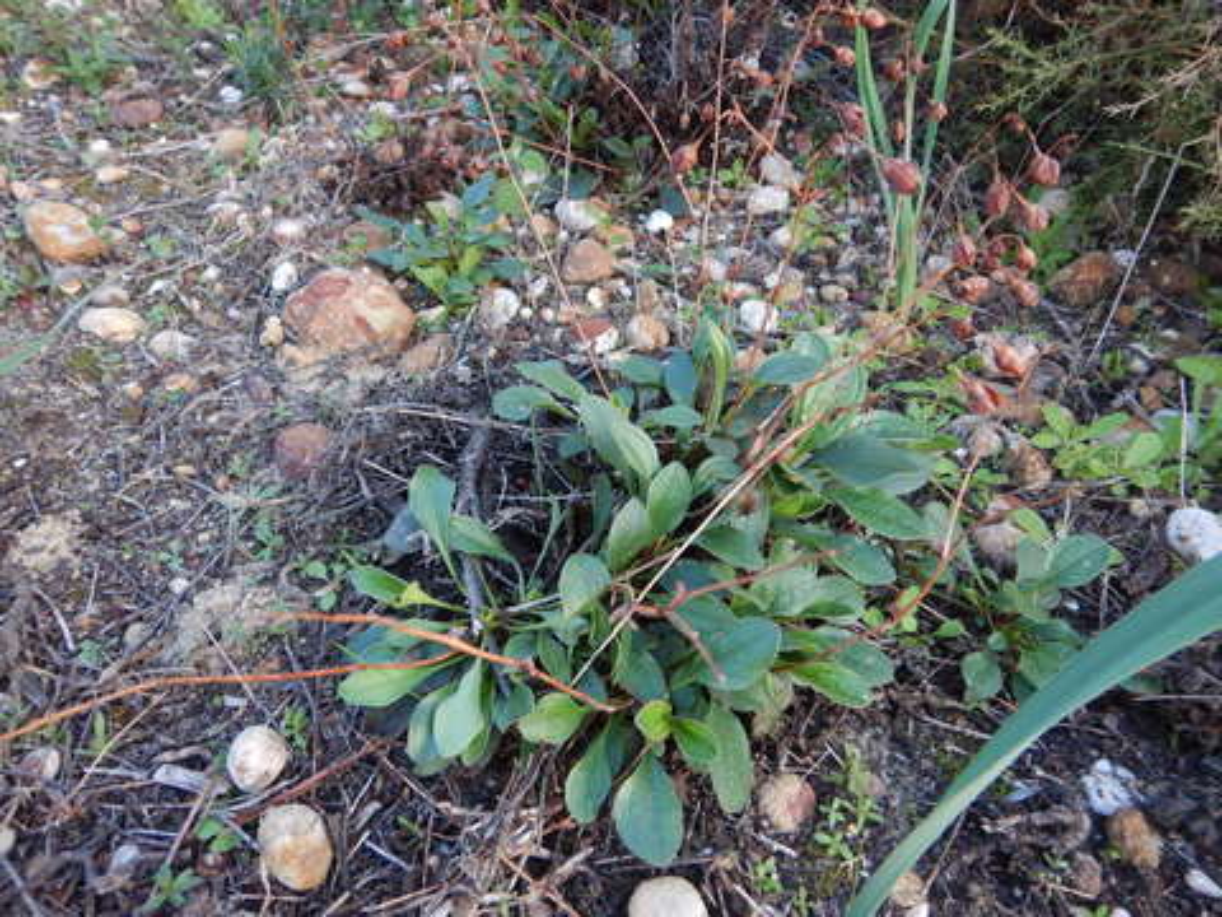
Input: Which is at a greater distance from the camera, the small green leaf at pixel (874, 464) or the brown stone at pixel (350, 314)?
Output: the brown stone
Input: Which is at a greater distance from the camera, the green oval leaf at pixel (650, 813) or the spot at pixel (271, 131)?
Output: the spot at pixel (271, 131)
Input: Which is at a greater distance from the camera, the spot at pixel (1154, 128) or the spot at pixel (240, 538)?
Output: the spot at pixel (1154, 128)
Input: distance camera the small green plant at pixel (665, 576)
Output: 19.8 in
Input: The green oval leaf at pixel (650, 813) to the brown stone at pixel (350, 314), how far?
Output: 13.1 in
Input: The spot at pixel (115, 622) is how far from the camera?
Output: 21.2 in
Input: What's the straight distance from the small green plant at pixel (665, 576) over to the small green leaf at pixel (874, 464)?
Output: 4.0 in
